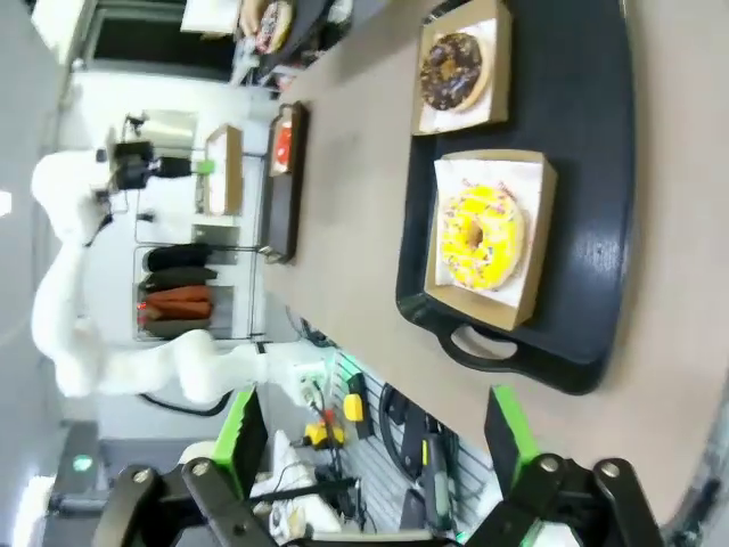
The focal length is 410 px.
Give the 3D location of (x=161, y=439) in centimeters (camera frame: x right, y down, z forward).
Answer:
(-232.7, 178.3, 408.0)

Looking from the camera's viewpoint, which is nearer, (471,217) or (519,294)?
(519,294)

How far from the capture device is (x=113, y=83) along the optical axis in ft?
11.384

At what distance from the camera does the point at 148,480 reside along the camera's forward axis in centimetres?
8.9

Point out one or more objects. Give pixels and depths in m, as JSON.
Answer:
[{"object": "yellow donut", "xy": [483, 237], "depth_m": 0.356}]

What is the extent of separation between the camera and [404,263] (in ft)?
1.612

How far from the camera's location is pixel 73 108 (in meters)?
3.296

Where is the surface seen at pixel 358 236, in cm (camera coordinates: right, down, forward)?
(-1.2, -7.4, 66.0)

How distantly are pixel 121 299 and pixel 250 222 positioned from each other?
1.635 meters

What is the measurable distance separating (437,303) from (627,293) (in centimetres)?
23.2

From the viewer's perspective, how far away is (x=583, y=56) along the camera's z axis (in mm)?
282

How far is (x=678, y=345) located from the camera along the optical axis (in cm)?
22.5

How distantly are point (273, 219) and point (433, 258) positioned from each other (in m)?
0.749

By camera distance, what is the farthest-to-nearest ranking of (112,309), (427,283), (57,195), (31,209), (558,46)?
(112,309), (31,209), (57,195), (427,283), (558,46)

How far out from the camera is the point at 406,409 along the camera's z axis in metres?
0.791

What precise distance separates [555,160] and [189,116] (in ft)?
14.652

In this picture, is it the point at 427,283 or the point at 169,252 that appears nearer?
the point at 427,283

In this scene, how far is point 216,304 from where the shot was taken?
4.309m
